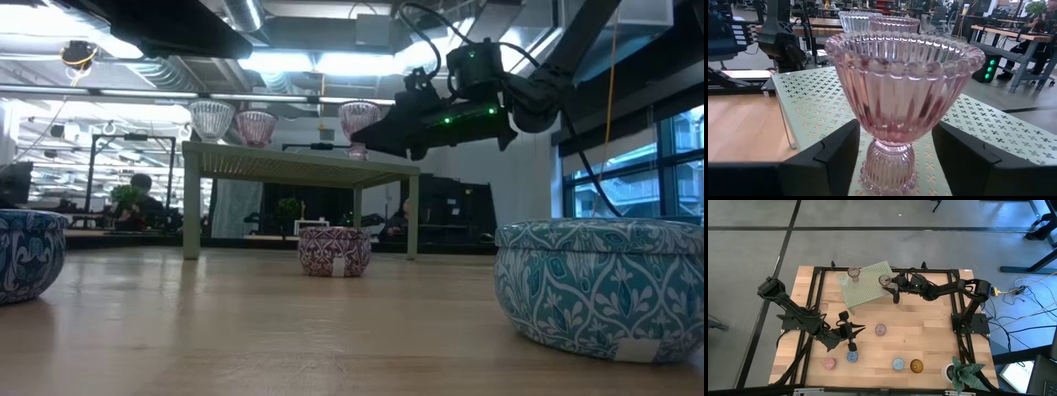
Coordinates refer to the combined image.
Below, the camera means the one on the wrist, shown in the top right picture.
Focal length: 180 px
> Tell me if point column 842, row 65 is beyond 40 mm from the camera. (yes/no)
yes
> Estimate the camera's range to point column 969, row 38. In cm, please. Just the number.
350.3
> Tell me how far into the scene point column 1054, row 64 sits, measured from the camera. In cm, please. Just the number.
270.2
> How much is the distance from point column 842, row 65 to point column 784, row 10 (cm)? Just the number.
46.6
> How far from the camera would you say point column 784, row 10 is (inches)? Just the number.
16.8
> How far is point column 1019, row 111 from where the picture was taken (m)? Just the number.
2.236
